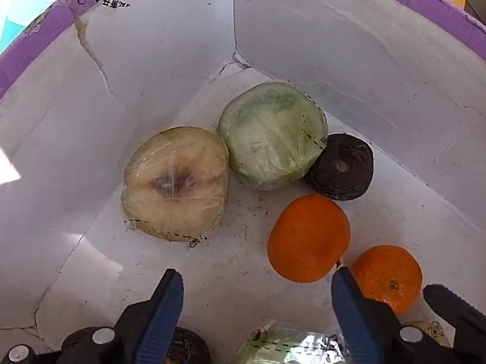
As the crow flies, the pale fruit near [177, 175] to the orange near [308, 239] is 7.4 centimetres.
The breadth of the orange near [308, 239] is about 3.9 centimetres.
